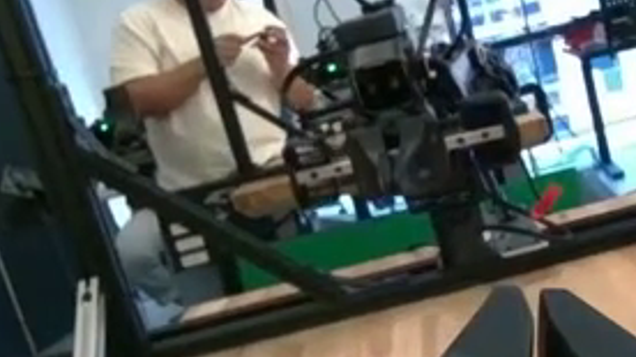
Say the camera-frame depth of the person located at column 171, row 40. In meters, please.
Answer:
2.143
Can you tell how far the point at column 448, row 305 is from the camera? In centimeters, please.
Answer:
72.7
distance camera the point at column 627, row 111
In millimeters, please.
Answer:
4430
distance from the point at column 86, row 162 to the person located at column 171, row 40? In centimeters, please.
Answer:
140.9
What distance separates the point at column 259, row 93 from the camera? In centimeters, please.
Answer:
217.2
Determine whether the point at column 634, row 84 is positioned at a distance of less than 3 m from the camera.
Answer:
no
